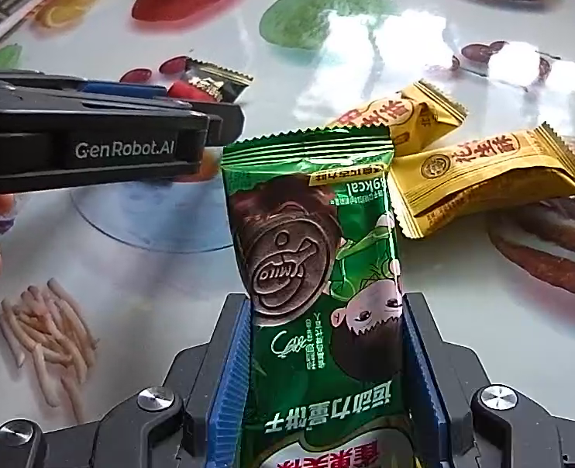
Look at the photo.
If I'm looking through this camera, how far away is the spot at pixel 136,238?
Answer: 19 centimetres
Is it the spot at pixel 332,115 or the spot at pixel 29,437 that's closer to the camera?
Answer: The spot at pixel 29,437
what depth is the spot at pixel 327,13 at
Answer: 27 centimetres
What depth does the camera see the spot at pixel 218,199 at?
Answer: 20 centimetres
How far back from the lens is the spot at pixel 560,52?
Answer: 22 centimetres
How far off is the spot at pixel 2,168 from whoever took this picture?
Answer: 9 centimetres
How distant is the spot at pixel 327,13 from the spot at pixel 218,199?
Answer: 15 centimetres
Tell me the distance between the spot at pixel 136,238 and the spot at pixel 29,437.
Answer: 13 centimetres
